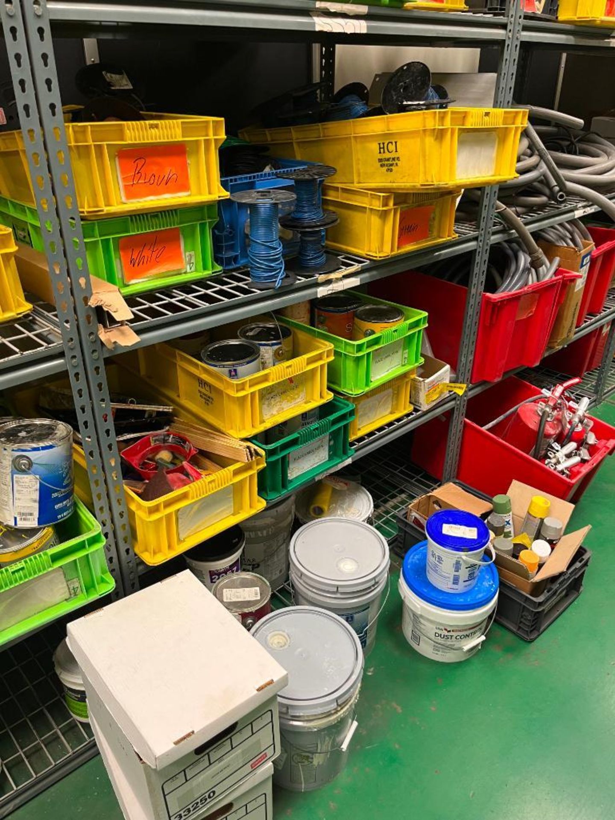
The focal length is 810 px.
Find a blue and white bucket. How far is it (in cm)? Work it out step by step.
Pixel: (445, 611)
Opposite edges: (402, 568), (481, 645)
Apparent size = sqrt((481 - 402)**2 + (645 - 568)**2) = 110 px
Real size ~ 31.0 cm
Distance = focal length * real size / apparent size = 810 * 31.0 / 110 = 228.3 cm
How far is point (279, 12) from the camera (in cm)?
180.2
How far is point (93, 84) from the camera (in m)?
2.11
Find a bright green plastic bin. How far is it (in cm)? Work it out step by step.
Pixel: (372, 351)
Opposite edges: (328, 367), (426, 325)
Apparent size = sqrt((426 - 328)**2 + (367 - 325)**2) = 107 px
Real size ~ 30.9 cm
Distance = focal length * real size / apparent size = 810 * 30.9 / 107 = 233.9 cm
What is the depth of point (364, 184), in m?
2.20
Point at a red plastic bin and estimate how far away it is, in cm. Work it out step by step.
Pixel: (497, 320)
Opposite edges: (369, 290), (551, 329)
Apparent size = sqrt((551 - 369)**2 + (329 - 290)**2) = 186 px
Real size ~ 62.5 cm
Distance = focal length * real size / apparent size = 810 * 62.5 / 186 = 272.2 cm
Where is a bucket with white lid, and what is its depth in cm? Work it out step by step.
Pixel: (312, 694)
Opposite edges: (311, 607), (314, 789)
Apparent size = sqrt((314 - 311)**2 + (789 - 607)**2) = 182 px
Real size ~ 44.3 cm
Distance = focal length * real size / apparent size = 810 * 44.3 / 182 = 197.2 cm
